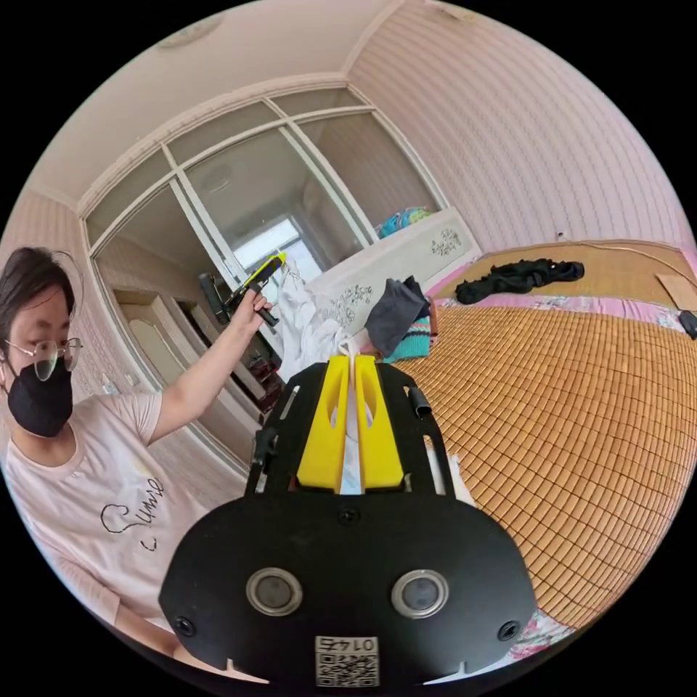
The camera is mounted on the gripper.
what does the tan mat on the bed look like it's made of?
bamboo or wood pieces
I'd like to know which is nearer the camera: the spot at pixel (303, 382) or the black garment at (520, 276). Tell me briefly.
It's the spot at pixel (303, 382).
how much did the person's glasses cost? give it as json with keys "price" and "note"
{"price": null, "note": "can't tell the price from a photo"}
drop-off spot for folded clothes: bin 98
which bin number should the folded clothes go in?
bin 98
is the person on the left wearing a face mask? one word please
yes
